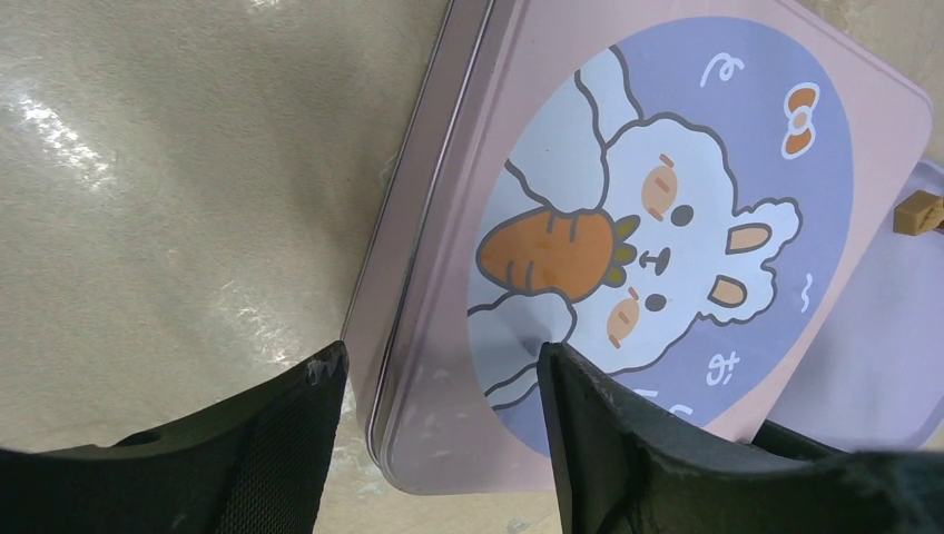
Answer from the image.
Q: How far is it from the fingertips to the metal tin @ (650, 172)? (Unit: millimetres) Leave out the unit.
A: 84
